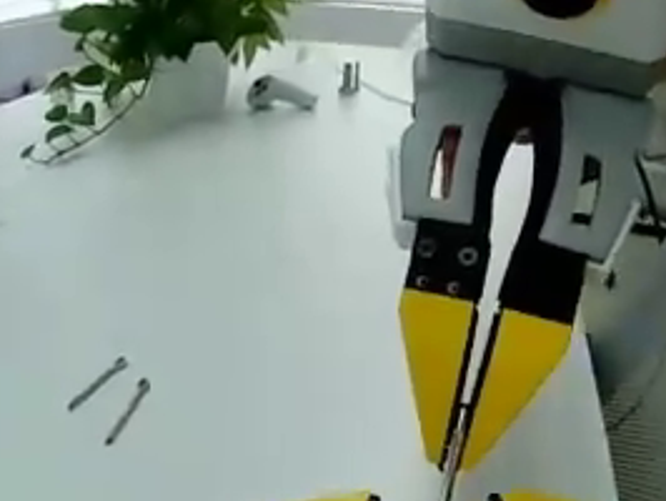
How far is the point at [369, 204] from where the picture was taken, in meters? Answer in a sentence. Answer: From the viewpoint of this photo, the point at [369, 204] is 0.542 m away.
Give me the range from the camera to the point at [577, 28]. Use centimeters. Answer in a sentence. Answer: Relative to the camera, the point at [577, 28] sits at a depth of 12.9 cm.
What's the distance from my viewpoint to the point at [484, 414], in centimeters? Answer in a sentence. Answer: The point at [484, 414] is at a depth of 13.1 cm.
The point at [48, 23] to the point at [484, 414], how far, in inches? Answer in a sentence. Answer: The distance of the point at [48, 23] from the point at [484, 414] is about 139.6 in.
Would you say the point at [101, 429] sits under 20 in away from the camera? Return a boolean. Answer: True
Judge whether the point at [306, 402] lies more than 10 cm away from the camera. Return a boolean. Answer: True
